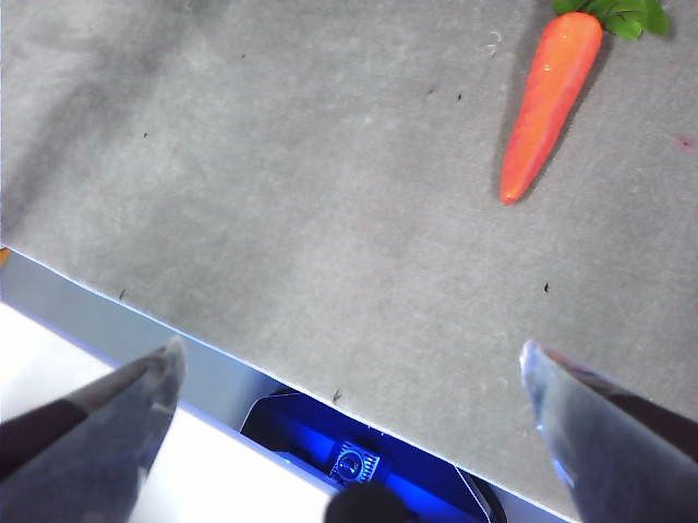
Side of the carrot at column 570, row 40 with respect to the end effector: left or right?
right
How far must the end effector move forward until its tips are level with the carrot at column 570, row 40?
25.6 centimetres
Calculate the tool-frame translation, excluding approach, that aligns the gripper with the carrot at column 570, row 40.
14.7 centimetres right, 9.0 centimetres up
